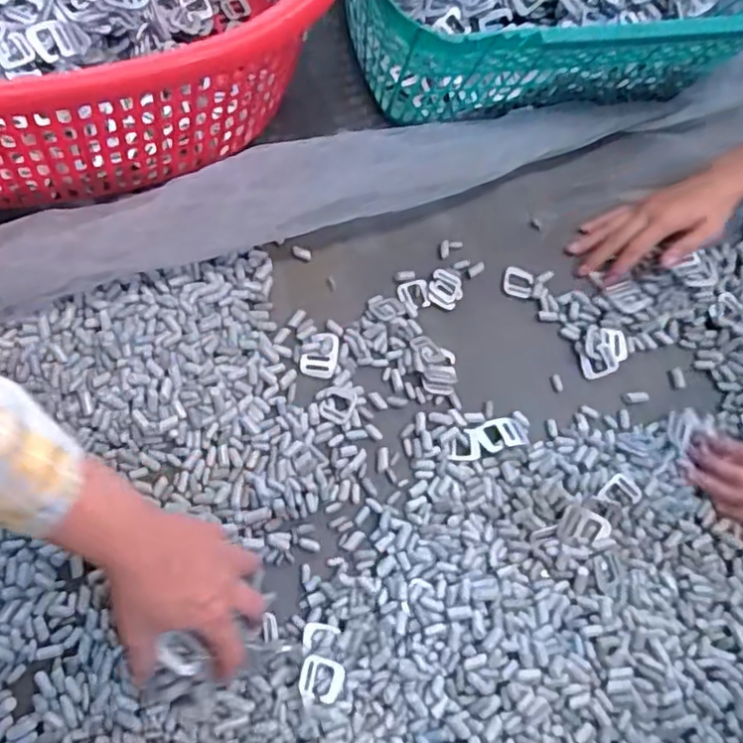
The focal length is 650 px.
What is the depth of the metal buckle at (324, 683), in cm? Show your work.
Edges: (321, 655), (321, 705)
True size ≈ 3.7 cm
Apparent size = 705 - 655 = 50 px
Distance = focal length × true size / apparent size = 650 × 3.7 / 50 = 48.1 cm
